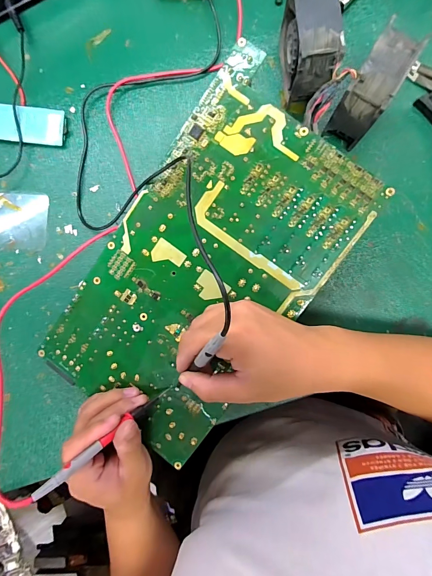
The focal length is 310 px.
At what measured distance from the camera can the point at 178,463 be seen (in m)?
0.317

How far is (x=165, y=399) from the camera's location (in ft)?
1.037

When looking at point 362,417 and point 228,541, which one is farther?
point 362,417

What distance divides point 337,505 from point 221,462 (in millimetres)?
198

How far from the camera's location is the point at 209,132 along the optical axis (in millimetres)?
294

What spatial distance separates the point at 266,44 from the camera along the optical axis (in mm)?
352

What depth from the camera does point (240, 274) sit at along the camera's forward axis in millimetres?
301

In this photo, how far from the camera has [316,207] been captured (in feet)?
0.945

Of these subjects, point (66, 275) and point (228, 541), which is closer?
point (228, 541)

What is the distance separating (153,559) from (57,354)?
244mm

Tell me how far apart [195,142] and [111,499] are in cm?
34.0

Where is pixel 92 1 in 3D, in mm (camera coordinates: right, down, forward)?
(-145, -338, 364)

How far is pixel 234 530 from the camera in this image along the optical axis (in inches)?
11.22

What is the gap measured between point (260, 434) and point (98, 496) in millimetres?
207

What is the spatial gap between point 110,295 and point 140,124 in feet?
0.656

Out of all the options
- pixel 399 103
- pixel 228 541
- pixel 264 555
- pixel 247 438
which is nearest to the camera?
pixel 264 555

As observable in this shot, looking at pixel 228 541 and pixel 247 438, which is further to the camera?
pixel 247 438

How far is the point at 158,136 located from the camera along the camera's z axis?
0.357 m

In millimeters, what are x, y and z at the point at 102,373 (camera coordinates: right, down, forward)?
(-119, 89, 323)

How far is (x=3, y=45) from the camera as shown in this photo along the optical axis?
1.204 ft

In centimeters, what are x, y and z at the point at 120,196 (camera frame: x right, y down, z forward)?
(-11.1, -10.6, 35.7)

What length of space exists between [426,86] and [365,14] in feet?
0.357

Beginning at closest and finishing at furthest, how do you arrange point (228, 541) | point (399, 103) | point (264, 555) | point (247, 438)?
1. point (264, 555)
2. point (228, 541)
3. point (399, 103)
4. point (247, 438)
